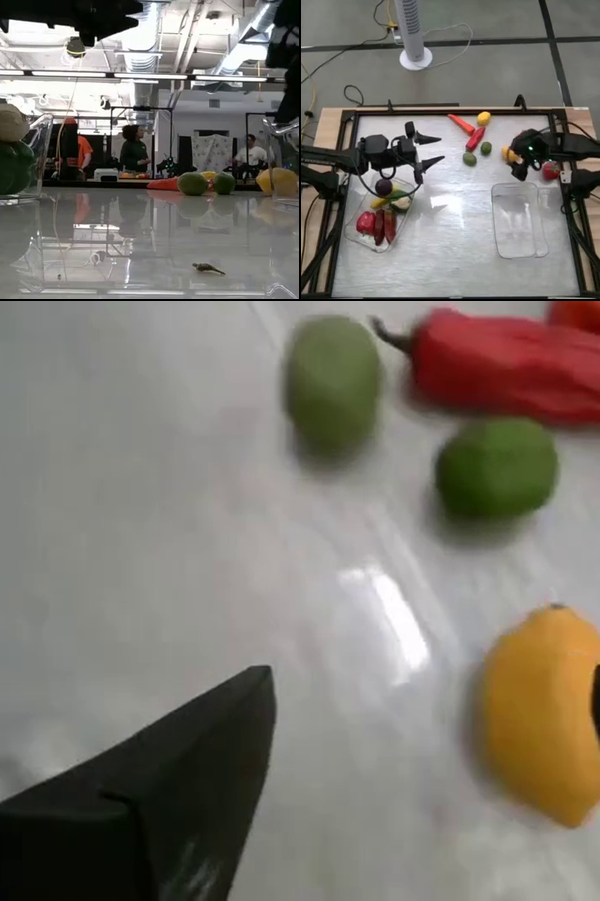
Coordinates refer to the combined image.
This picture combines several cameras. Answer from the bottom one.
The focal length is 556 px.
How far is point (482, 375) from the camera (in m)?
0.25
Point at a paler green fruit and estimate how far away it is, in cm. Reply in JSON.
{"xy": [331, 382], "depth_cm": 23.2}
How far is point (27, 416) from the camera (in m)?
0.26
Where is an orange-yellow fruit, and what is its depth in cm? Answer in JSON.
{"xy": [548, 710], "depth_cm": 20.0}
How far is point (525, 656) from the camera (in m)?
0.21
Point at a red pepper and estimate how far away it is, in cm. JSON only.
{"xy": [539, 364], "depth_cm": 25.0}
